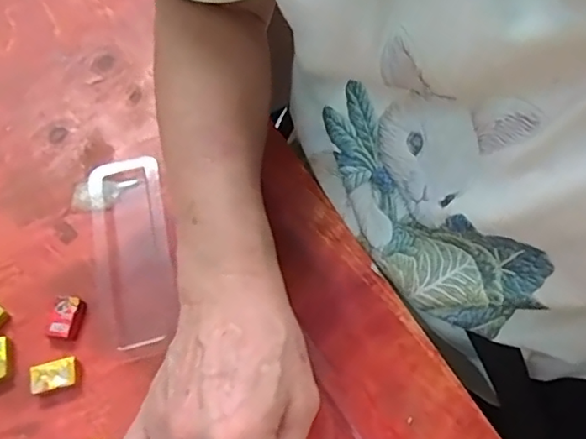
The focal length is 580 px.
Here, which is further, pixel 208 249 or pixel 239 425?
pixel 208 249

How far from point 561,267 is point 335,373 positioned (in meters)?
0.137

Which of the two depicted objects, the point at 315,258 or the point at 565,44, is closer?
the point at 565,44

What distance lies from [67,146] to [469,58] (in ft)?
1.017

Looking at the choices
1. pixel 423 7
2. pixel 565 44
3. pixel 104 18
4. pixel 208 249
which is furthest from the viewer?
pixel 104 18

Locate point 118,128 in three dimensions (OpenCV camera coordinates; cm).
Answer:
(-12.8, -6.7, 43.6)

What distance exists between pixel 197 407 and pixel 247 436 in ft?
0.088

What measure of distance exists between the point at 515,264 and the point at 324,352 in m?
0.119

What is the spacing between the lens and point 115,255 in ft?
1.259

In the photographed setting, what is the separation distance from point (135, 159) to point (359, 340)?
20.0cm

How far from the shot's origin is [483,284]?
305 millimetres

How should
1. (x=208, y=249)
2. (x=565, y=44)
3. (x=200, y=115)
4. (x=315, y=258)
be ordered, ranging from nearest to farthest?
(x=565, y=44), (x=208, y=249), (x=200, y=115), (x=315, y=258)

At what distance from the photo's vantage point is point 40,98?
454mm

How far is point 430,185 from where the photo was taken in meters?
0.309

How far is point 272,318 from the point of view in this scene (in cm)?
28.1

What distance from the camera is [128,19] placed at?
18.98 inches

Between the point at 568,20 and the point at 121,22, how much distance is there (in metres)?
0.386

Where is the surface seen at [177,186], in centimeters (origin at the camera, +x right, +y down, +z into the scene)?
(-6.4, -1.8, 32.7)

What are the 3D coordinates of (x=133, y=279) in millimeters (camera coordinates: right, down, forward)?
(-100, 37, 371)

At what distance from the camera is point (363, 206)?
1.133 feet

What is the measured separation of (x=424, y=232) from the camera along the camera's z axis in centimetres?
32.0

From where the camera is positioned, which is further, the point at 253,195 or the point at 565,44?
the point at 253,195

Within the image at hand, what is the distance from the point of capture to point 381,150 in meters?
0.332
